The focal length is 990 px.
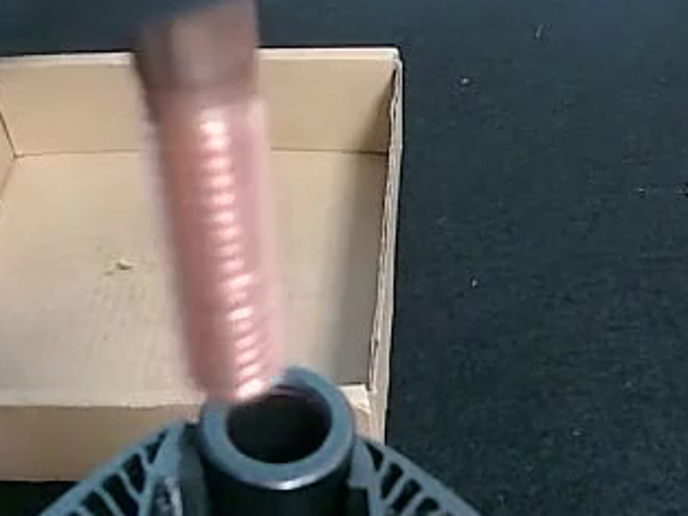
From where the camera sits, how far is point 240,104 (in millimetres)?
89

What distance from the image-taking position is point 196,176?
0.299 feet

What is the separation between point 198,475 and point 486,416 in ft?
0.569

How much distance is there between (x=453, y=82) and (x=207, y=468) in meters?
0.310

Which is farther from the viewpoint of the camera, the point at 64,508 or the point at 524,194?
the point at 524,194

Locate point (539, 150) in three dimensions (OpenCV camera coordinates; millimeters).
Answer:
(73, -40, 373)

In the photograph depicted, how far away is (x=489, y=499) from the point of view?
0.264m

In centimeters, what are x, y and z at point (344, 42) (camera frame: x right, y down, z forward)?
(0.0, -9.3, 43.5)

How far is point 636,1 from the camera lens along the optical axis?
443 mm

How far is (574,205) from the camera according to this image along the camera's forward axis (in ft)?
1.142

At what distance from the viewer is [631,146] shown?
1.214 ft

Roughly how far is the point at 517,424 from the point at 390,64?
144 millimetres

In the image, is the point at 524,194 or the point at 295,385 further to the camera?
the point at 524,194

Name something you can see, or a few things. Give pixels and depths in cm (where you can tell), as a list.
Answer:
- open cardboard box (154, 249)
- black table (658, 330): 30.3 cm

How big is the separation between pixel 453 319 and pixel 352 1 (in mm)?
204

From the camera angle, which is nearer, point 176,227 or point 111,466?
point 176,227

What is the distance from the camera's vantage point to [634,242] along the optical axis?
0.332 meters

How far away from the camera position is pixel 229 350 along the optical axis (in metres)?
0.103
